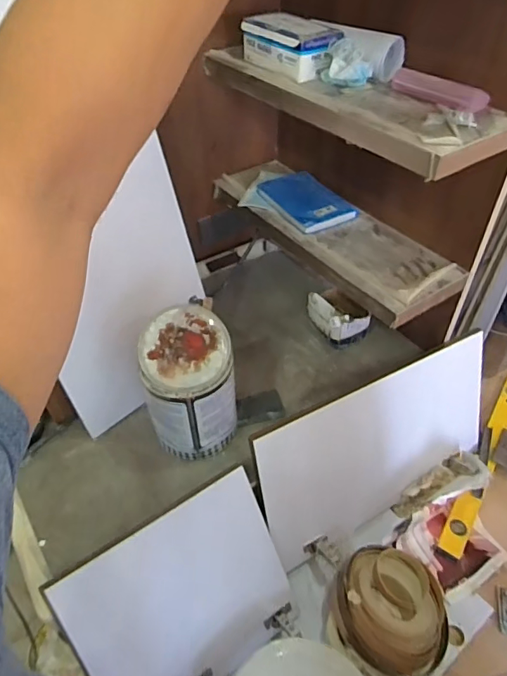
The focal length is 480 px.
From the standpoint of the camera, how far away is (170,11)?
0.703 ft

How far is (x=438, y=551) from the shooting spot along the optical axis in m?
1.053

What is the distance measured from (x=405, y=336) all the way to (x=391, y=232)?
23.8 centimetres

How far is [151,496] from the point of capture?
888mm

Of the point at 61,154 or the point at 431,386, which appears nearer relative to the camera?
the point at 61,154

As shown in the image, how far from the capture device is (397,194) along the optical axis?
1017 mm

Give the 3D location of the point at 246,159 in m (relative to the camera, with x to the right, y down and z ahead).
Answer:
(-0.017, -0.453, 1.199)

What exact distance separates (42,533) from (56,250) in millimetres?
761

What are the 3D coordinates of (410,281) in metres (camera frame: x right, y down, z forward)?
(0.300, -0.108, 0.916)

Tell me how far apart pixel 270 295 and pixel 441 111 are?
643mm

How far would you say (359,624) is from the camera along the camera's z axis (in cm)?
86.5

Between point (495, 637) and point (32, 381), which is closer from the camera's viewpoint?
point (32, 381)

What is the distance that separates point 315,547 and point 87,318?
25.78 inches

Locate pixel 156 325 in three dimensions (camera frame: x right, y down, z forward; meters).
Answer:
(-0.169, -0.023, 0.835)

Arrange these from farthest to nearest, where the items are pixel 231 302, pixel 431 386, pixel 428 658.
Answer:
1. pixel 231 302
2. pixel 431 386
3. pixel 428 658

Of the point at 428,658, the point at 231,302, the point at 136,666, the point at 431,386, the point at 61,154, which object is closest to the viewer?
the point at 61,154

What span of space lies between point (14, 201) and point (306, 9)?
1034 millimetres

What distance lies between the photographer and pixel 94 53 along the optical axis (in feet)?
0.645

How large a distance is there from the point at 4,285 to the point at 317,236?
2.894 ft

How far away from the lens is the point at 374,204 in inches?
42.50

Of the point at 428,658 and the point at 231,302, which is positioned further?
the point at 231,302

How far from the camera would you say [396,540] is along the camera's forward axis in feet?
3.341

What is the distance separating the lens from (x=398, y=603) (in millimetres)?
932
